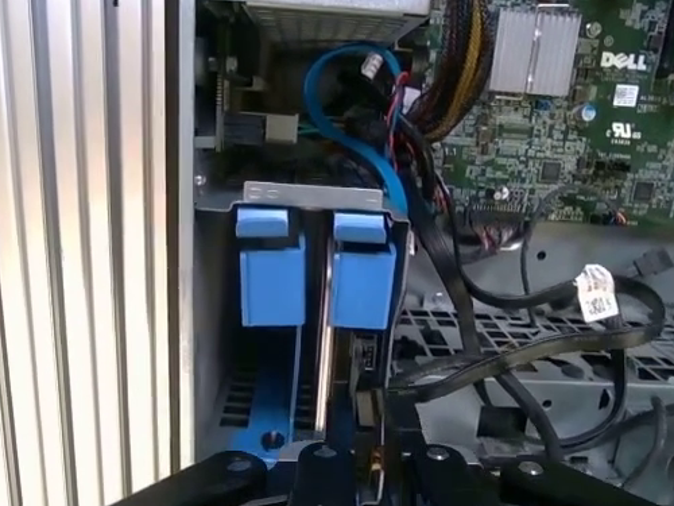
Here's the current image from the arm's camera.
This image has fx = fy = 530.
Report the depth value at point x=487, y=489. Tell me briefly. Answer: The estimated depth of point x=487, y=489 from the camera is 9.6 centimetres.
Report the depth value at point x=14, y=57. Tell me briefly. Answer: The estimated depth of point x=14, y=57 from the camera is 29.5 centimetres.
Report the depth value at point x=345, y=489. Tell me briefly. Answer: The estimated depth of point x=345, y=489 from the camera is 9.8 centimetres.
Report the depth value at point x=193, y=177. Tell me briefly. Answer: The estimated depth of point x=193, y=177 from the camera is 15.2 centimetres.
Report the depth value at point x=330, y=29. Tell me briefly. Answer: The estimated depth of point x=330, y=29 from the camera is 17.6 centimetres.
